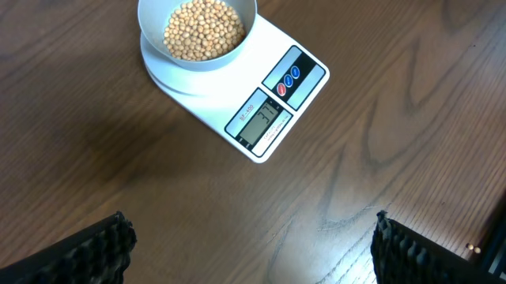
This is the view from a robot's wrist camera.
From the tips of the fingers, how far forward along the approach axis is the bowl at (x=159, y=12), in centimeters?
24.7 cm.
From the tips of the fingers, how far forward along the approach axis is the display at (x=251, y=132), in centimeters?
20.7 cm.
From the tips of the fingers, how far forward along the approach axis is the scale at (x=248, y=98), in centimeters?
22.9 cm.
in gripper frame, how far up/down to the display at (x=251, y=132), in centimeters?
5.1 cm down.
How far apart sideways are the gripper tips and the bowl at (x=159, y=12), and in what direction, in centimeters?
10.7 cm to the left.
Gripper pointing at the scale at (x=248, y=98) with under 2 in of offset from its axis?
Yep.
